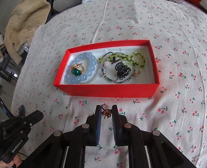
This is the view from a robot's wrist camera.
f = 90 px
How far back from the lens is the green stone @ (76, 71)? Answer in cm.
About 17.0 cm
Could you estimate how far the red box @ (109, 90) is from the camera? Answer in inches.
About 5.6 in
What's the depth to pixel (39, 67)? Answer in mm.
About 293 mm
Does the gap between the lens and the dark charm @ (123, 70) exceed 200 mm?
Nope
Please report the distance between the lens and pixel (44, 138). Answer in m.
About 0.171 m
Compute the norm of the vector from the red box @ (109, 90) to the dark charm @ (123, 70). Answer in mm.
About 36 mm
